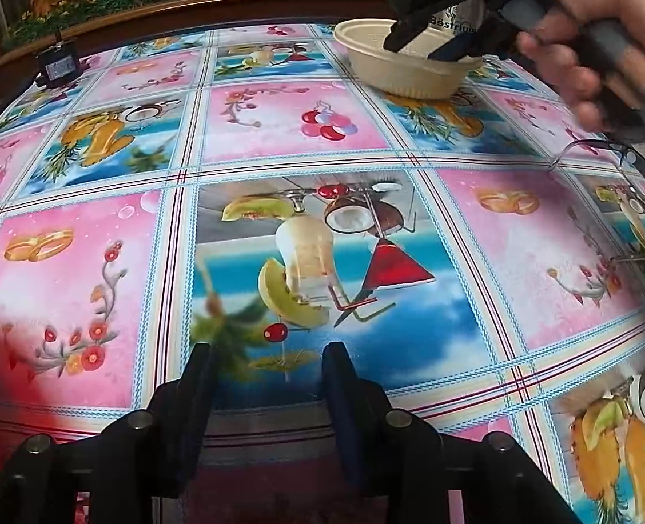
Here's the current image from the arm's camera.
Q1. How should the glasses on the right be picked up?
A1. Gently by the frame, without touching the lenses.

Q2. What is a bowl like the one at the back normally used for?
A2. It is normally used for holding or serving food.

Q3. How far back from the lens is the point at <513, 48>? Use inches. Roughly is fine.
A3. 9

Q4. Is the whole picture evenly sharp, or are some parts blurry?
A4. Some parts look blurry, such as the hand at the upper right.

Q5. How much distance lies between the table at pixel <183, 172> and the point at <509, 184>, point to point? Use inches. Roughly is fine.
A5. 9

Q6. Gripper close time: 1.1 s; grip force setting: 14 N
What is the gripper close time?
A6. The gripper close time is 1.1 s.

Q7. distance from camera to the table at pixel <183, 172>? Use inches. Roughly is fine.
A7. 8

